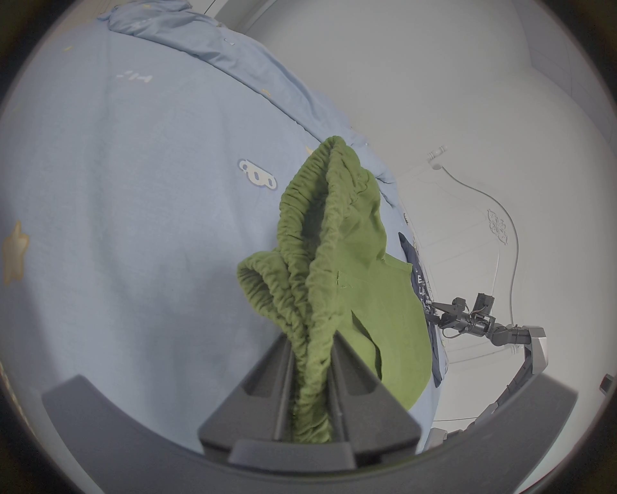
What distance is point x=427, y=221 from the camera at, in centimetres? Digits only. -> 96.9
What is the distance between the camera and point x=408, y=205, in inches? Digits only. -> 43.1
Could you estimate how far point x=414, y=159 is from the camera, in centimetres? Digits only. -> 111.5
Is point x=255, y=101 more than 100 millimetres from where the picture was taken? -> yes
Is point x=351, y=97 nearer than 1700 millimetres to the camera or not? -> yes
